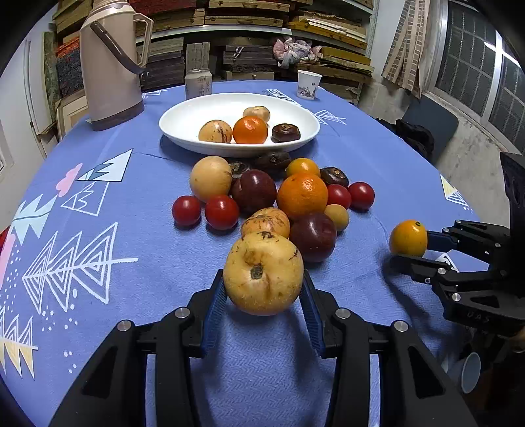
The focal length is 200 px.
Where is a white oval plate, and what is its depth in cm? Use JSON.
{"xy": [181, 123], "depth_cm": 29.4}
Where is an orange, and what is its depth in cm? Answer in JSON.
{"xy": [303, 193], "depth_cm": 16.5}
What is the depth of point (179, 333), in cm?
6.3
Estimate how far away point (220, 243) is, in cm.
17.0
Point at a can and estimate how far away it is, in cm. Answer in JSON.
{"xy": [197, 80], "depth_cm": 34.8}
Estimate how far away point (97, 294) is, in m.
0.12
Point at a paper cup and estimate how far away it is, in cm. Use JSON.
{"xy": [308, 80], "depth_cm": 45.4}
